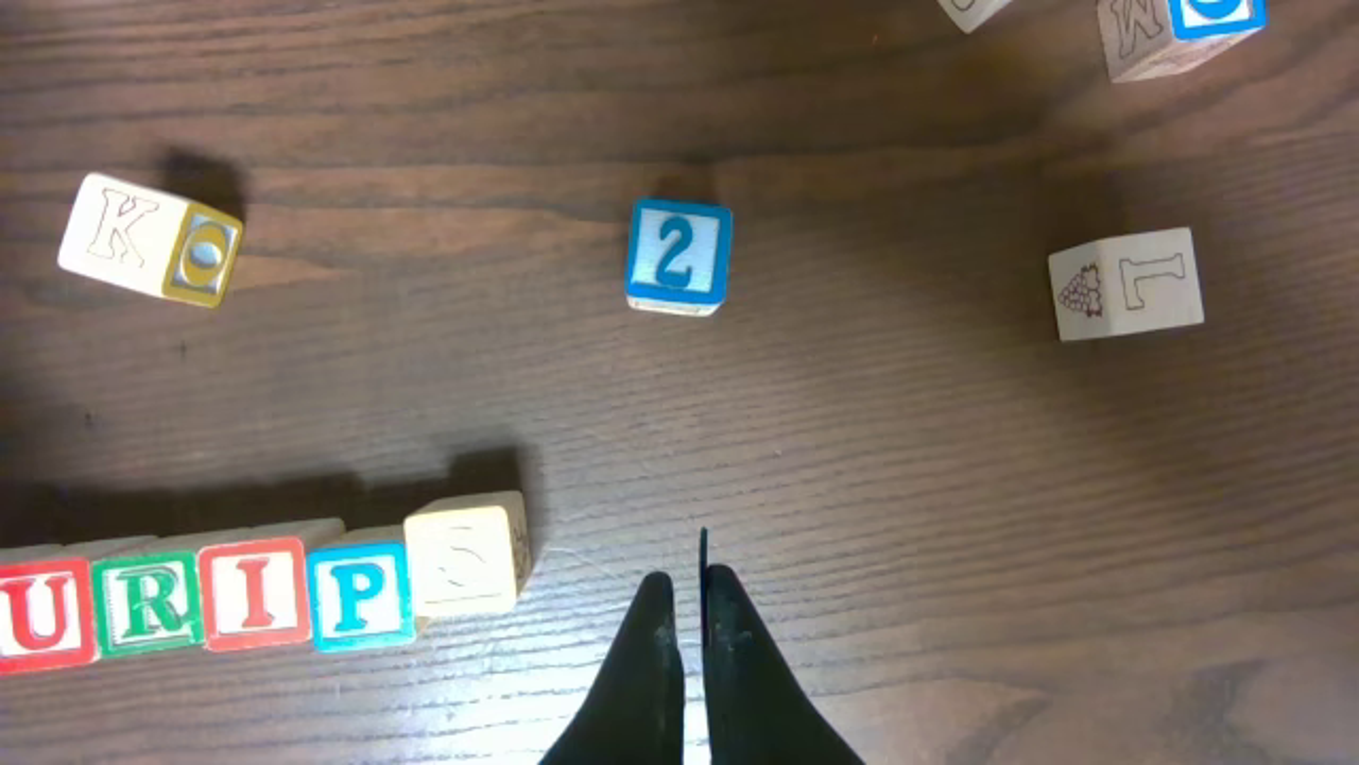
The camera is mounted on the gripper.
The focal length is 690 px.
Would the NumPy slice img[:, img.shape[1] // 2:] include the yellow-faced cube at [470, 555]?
no
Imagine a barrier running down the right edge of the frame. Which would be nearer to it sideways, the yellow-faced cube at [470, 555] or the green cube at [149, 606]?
the yellow-faced cube
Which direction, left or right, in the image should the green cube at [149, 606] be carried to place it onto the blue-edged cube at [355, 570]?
right
